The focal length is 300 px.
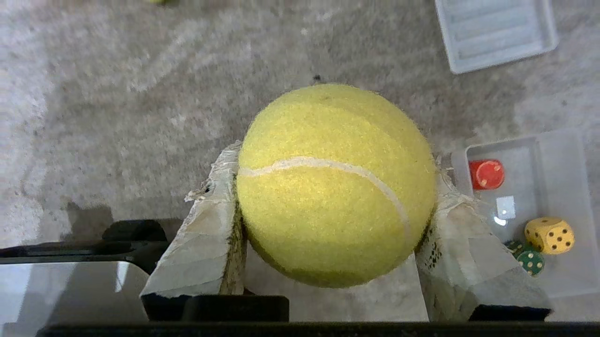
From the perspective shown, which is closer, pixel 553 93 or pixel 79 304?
pixel 79 304

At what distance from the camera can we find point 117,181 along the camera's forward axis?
59.8 cm

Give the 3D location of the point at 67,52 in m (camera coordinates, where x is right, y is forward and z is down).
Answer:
(-0.463, 0.592, -0.234)

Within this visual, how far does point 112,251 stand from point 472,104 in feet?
2.019

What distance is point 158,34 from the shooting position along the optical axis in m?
0.578

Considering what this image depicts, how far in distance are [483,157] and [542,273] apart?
0.741ft

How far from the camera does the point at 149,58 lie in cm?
58.2

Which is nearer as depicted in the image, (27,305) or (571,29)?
(27,305)

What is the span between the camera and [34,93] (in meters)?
0.601

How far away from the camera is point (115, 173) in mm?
598

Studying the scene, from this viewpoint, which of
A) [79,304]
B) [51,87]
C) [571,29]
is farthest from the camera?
[51,87]

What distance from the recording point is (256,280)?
588 millimetres

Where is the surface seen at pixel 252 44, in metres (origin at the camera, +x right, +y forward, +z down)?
(-0.091, 0.567, -0.239)

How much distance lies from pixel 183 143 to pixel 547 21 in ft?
2.281

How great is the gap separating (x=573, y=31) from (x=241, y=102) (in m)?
0.610

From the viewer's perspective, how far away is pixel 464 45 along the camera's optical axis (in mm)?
540

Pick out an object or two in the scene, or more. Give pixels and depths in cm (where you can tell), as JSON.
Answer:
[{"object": "clear box", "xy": [552, 140]}, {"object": "yellow die", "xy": [549, 235], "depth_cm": 49.9}, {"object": "dark green die", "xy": [529, 261], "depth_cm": 50.1}]

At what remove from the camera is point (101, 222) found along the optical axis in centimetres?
60.5
